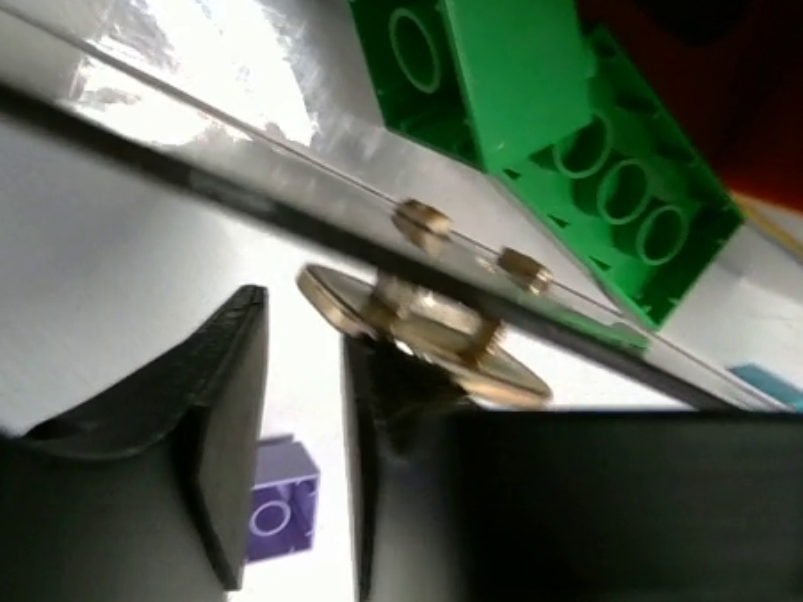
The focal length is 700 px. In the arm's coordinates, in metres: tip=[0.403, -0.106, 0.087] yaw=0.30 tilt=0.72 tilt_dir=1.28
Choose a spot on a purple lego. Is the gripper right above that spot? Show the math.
Purple lego: pixel (287, 481)
Going straight down, the gripper lands at: (205, 218)
Error right in the image ≈ 0.016 m
Error up in the image ≈ -0.086 m
Image right, in the arm's axes = (cos(yaw), sin(yaw)) = (cos(0.30), sin(0.30)) = (0.955, 0.296)
Image up, in the arm's axes = (-sin(yaw), cos(yaw)) = (-0.296, 0.955)
Move = error right × image right + error up × image up = 0.016 × (0.955, 0.296) + (-0.086) × (-0.296, 0.955) = (0.041, -0.077) m
New position = tip + move = (0.403, -0.106) + (0.041, -0.077) = (0.444, -0.183) m
Distance to move = √(0.041² + (-0.077)²) = 0.087 m
Lined up (within 0.02 m)? 0.087 ≥ 0.02, so no
